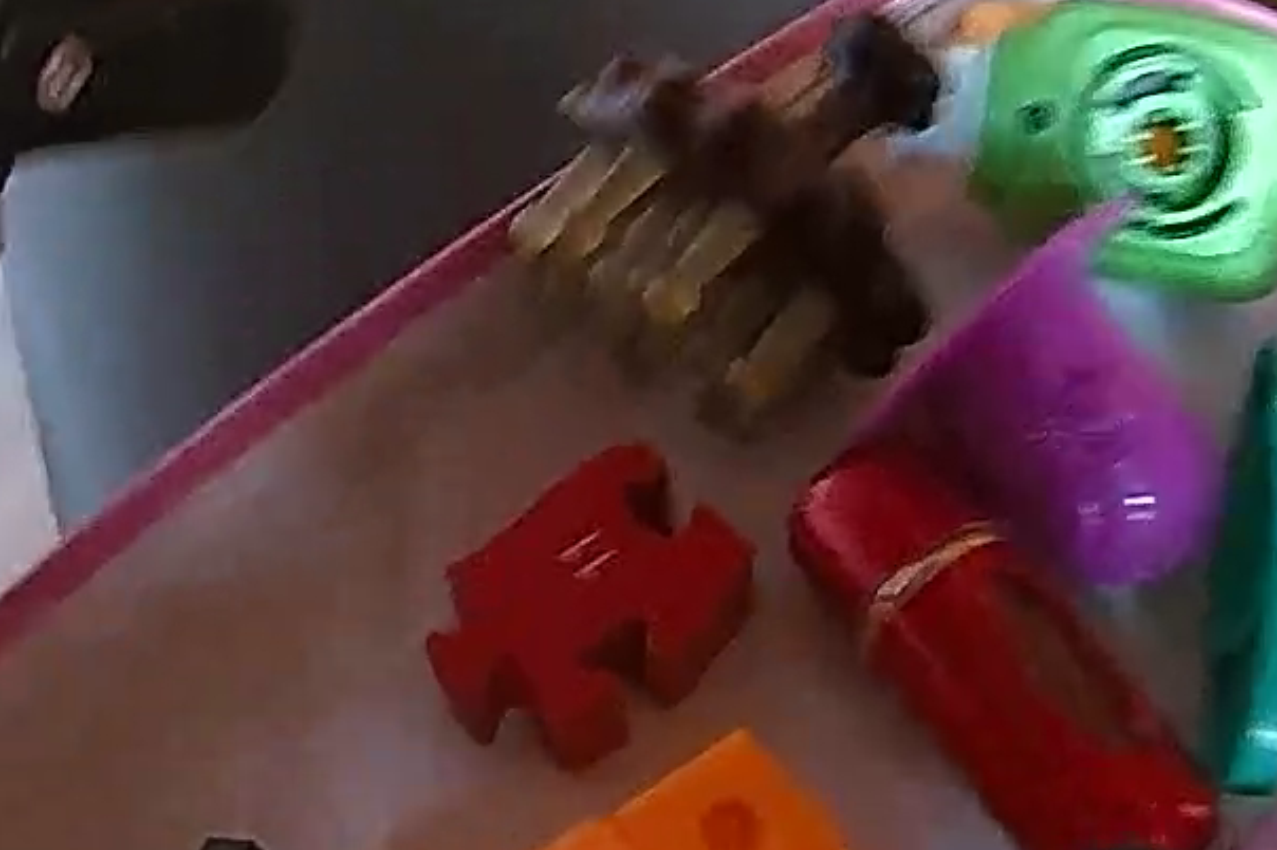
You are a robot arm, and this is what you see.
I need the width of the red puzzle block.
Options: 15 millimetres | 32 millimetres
32 millimetres
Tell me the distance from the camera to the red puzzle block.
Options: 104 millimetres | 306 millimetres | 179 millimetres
179 millimetres
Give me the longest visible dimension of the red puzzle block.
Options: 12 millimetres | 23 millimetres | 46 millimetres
46 millimetres
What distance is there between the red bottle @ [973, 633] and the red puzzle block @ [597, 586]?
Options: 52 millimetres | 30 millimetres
52 millimetres
